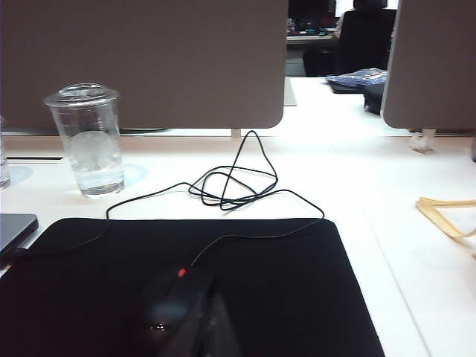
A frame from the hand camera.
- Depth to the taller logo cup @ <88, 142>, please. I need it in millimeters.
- 458 mm, roughly.
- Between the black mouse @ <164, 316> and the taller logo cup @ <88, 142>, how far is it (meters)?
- About 0.289 m, straight-line.
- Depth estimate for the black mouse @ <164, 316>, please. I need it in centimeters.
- Approximately 26.5 cm.
